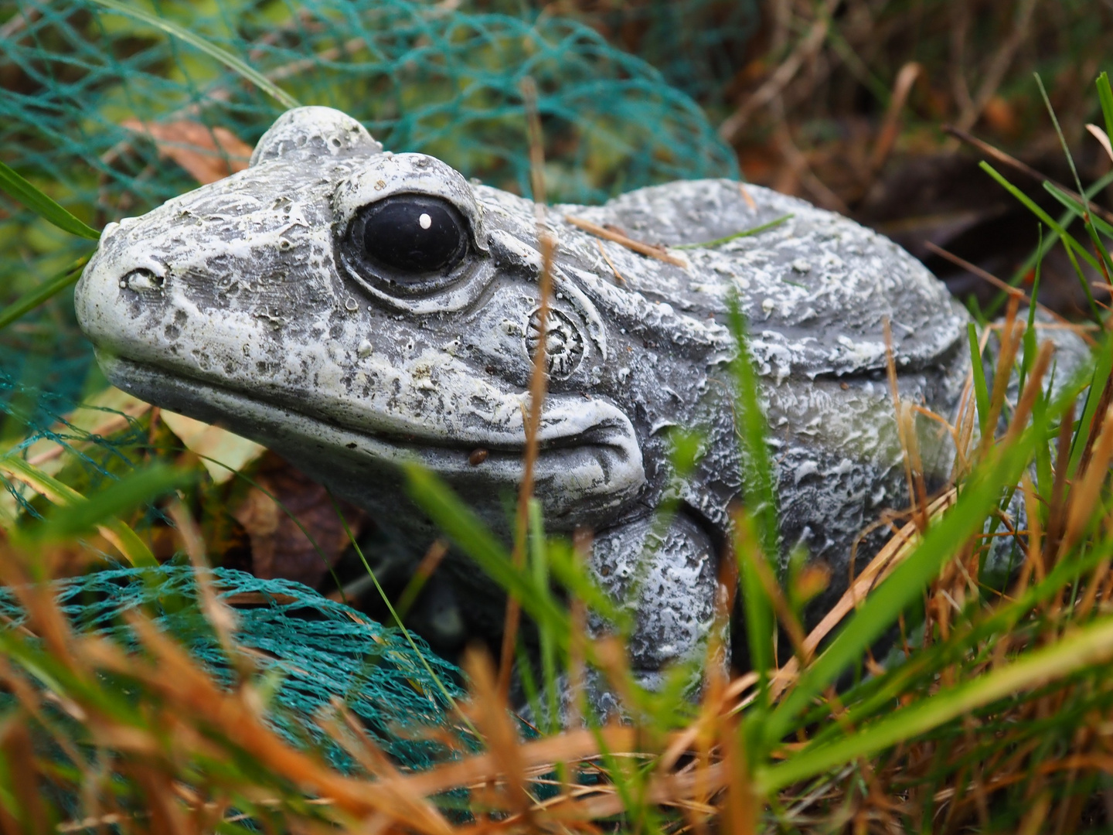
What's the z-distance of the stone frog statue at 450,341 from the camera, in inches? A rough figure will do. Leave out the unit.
12
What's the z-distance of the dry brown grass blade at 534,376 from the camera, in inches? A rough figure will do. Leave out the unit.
11
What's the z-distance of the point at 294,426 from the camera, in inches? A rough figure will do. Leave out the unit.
12
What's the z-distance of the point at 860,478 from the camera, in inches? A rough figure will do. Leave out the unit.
14
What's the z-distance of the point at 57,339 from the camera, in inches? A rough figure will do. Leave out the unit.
18
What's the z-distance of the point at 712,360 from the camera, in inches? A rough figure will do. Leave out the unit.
13
